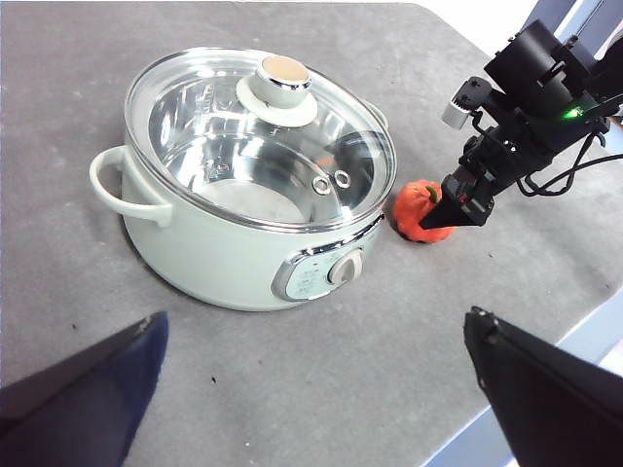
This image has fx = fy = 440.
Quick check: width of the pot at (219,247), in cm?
about 22.8cm

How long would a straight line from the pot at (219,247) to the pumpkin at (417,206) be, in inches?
about 10.7in

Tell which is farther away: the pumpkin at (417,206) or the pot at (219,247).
the pumpkin

